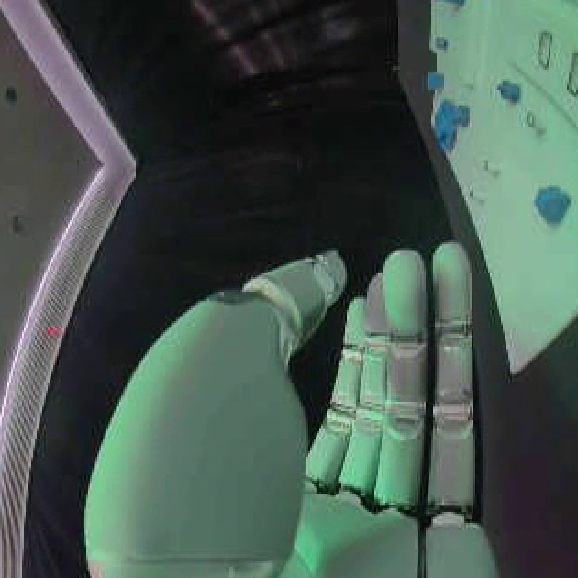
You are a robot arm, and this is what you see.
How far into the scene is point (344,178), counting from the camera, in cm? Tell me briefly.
The camera sees point (344,178) at a depth of 99.7 cm.
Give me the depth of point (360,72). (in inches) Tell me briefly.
The range from the camera to point (360,72) is 51.4 in.
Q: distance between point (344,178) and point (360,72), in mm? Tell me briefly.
Between point (344,178) and point (360,72), the distance is 775 mm.
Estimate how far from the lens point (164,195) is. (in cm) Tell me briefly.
Looking through the camera, point (164,195) is about 132.9 cm away.
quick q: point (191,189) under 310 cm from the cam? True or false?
True
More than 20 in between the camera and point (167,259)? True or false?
True
